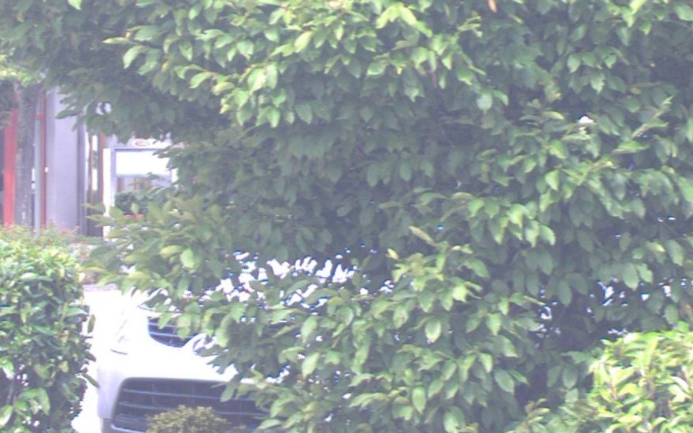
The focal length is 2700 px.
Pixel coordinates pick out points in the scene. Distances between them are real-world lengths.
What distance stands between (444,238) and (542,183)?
1.36ft

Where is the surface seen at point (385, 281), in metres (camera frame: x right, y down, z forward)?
(0.11, 0.18, 7.42)

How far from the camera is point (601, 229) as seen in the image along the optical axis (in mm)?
6398

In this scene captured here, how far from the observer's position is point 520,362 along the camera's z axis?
21.6 ft

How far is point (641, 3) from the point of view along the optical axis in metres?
6.52

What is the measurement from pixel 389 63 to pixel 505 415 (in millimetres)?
1033

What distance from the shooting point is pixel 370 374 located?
22.1 feet

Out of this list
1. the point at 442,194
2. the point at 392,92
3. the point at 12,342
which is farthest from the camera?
the point at 12,342

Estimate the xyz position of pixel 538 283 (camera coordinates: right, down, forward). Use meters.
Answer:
(0.47, 0.16, 6.61)

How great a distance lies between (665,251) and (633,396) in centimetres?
55

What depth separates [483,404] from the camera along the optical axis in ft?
21.6

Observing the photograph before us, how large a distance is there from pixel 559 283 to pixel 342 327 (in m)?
0.81

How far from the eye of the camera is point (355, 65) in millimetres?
6059

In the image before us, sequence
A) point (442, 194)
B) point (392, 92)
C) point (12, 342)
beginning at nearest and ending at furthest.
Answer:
1. point (392, 92)
2. point (442, 194)
3. point (12, 342)

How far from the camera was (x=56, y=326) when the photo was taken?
9438 millimetres

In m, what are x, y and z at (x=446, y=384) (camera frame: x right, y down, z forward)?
(0.24, 0.41, 6.58)

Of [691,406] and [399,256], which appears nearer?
[691,406]

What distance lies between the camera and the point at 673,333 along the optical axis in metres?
6.69

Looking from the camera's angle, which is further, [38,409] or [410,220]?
[38,409]

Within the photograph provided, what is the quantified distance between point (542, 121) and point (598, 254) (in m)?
0.35

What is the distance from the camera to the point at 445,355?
6677 millimetres

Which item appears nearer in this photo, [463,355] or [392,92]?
[392,92]

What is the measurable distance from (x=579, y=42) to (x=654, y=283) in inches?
24.5
